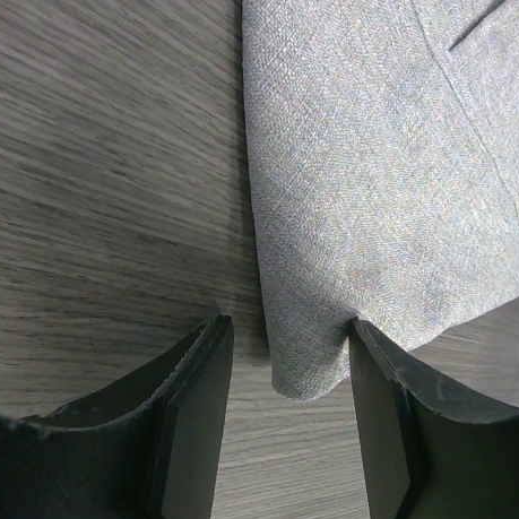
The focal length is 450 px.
Tell me the distance from the viewpoint to the cloth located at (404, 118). Answer in millimetres. Tell me briefly. Answer: Its depth is about 179 mm.
Is the target, the cloth, left or right of where the fingers are? Tell me briefly. Answer: Right, no doubt.
